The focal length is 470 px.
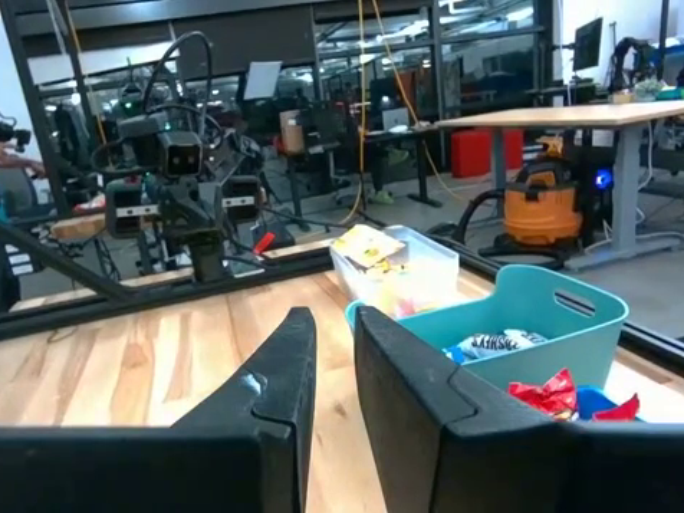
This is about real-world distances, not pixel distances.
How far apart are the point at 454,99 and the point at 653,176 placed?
212.7 centimetres

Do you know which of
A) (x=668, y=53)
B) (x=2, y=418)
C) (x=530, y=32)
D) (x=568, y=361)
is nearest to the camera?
(x=568, y=361)

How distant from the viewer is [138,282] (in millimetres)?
811

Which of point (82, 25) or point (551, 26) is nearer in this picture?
point (82, 25)

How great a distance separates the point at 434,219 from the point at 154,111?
11.529ft

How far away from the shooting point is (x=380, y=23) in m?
4.246

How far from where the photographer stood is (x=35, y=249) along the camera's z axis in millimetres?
636

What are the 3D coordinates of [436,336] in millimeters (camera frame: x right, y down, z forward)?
(91, 79, 471)

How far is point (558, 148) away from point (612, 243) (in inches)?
42.40

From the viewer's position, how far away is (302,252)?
32.19 inches

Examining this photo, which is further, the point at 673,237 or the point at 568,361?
the point at 673,237

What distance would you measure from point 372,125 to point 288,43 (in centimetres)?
108.8

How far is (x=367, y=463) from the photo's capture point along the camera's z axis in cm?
35.1

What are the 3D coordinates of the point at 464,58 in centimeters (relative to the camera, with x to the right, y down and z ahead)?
(121.1, -197.3, 476.5)

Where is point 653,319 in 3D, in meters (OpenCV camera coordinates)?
(1.341, 0.274, 2.144)

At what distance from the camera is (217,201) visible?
1.831ft

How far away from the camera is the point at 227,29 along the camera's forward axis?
3.734 m

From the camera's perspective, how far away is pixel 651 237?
2.960 meters

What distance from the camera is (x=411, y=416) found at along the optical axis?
0.072 m

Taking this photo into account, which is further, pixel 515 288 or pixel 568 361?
pixel 515 288

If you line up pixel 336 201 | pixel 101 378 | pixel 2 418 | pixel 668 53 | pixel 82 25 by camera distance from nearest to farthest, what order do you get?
pixel 2 418 → pixel 101 378 → pixel 82 25 → pixel 668 53 → pixel 336 201

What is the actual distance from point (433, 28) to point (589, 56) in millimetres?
1460

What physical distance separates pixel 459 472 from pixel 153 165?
23.29 inches
